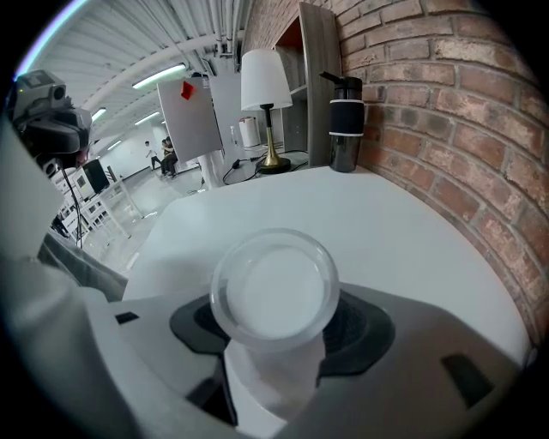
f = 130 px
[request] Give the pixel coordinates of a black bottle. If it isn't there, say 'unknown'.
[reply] (346, 119)
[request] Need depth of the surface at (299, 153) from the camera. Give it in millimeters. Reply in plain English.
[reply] From the look of it, the surface at (299, 153) is 578 mm from the camera.
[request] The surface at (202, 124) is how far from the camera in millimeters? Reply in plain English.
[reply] The z-distance from the camera to the surface at (202, 124) is 1029 mm.
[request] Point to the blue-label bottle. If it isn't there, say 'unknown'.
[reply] unknown
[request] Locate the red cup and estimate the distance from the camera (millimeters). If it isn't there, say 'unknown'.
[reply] unknown
